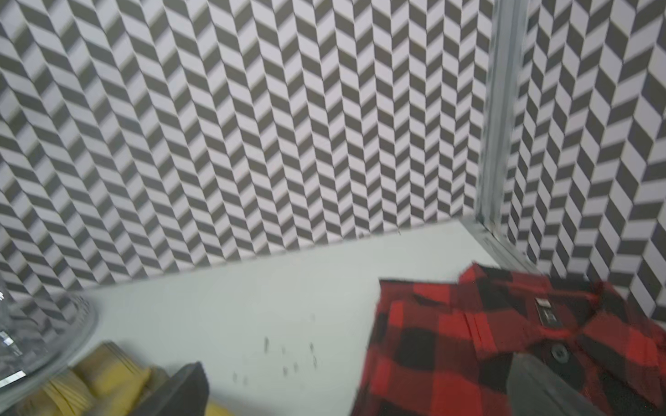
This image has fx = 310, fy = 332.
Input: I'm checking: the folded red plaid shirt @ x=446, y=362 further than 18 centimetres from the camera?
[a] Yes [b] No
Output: [a] Yes
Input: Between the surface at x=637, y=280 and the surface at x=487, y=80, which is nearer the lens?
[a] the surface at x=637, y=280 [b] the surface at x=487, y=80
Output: [a] the surface at x=637, y=280
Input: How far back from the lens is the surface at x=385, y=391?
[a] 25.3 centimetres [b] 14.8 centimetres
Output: [a] 25.3 centimetres
